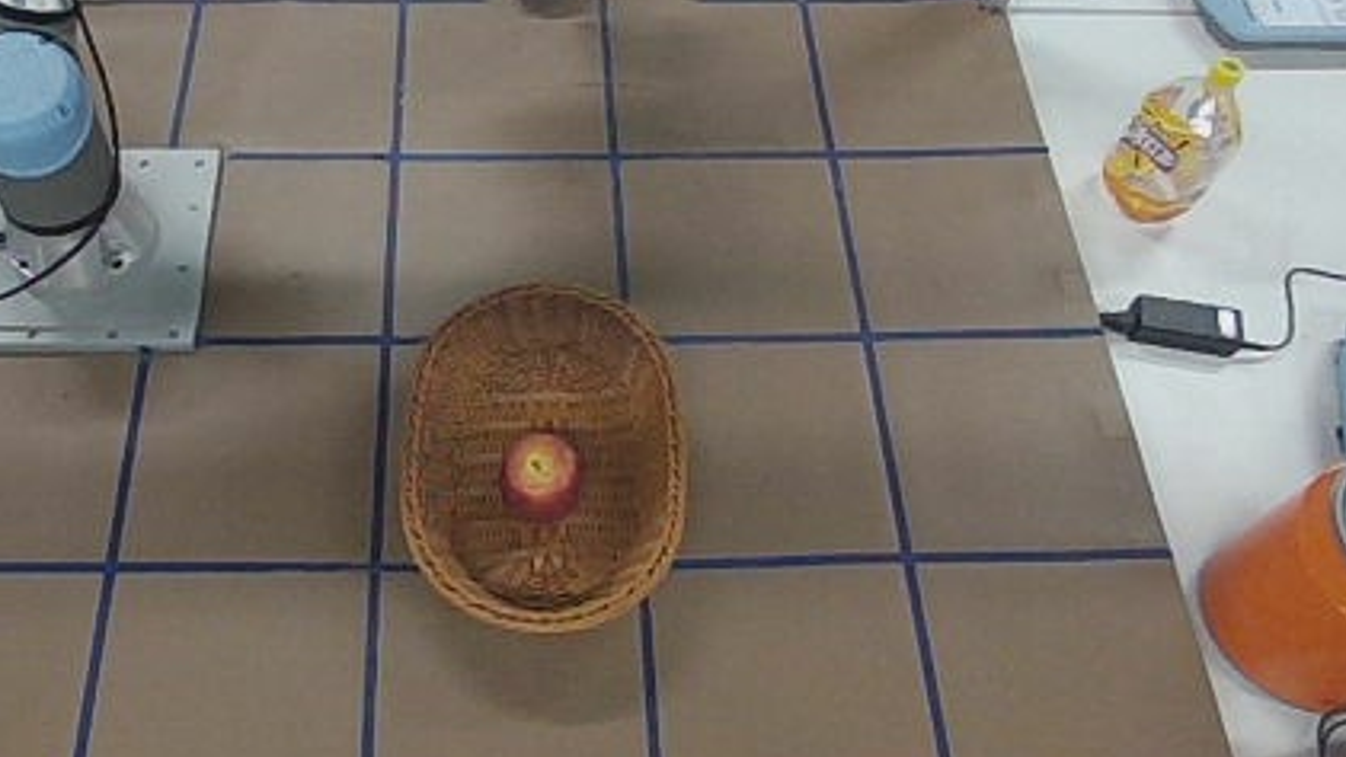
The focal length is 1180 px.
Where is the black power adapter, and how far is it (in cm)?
(1162, 321), 125.5 cm
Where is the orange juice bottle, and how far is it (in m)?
(1181, 135), 1.257 m
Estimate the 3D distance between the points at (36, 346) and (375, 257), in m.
0.35
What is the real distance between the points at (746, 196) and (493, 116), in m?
0.30
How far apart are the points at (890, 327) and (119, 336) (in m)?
0.77
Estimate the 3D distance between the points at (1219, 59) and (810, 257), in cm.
66.4
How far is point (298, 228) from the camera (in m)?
1.26
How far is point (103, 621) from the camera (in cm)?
104.2
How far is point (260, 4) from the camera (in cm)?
141.9
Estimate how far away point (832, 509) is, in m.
1.09
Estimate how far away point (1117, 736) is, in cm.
98.3
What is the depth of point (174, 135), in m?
1.32
